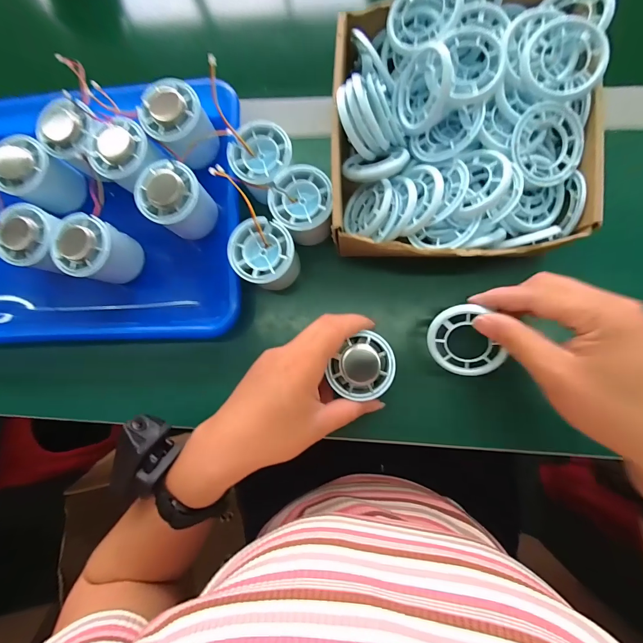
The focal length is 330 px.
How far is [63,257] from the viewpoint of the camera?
29.0 centimetres

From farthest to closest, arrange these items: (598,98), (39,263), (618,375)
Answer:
1. (39,263)
2. (598,98)
3. (618,375)

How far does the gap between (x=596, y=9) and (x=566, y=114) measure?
7.8cm

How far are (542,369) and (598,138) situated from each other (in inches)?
6.95

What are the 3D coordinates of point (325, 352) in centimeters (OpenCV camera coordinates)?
(0.3, 2.3, 24.1)

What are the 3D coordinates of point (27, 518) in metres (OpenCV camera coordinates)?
(-0.653, 0.437, 0.735)

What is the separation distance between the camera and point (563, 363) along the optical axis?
19.8cm

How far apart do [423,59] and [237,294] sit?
0.238m

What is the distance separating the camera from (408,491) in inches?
13.36

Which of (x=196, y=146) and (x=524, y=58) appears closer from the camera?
(x=524, y=58)

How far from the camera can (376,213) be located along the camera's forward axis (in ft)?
0.906

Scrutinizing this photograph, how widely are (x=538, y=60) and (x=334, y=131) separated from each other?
6.08 inches

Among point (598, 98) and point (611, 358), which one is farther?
point (598, 98)

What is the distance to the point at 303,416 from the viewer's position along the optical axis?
23.6 centimetres

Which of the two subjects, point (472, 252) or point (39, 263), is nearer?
point (472, 252)

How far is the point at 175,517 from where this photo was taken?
248 mm

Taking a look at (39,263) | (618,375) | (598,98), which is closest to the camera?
(618,375)

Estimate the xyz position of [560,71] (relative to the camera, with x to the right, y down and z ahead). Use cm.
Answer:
(17.7, -18.5, 24.5)

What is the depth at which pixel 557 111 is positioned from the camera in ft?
0.810

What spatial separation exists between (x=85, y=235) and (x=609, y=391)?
392mm

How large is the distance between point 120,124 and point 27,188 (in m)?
0.105

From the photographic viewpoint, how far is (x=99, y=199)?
1.013ft

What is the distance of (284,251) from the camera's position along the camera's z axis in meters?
0.281
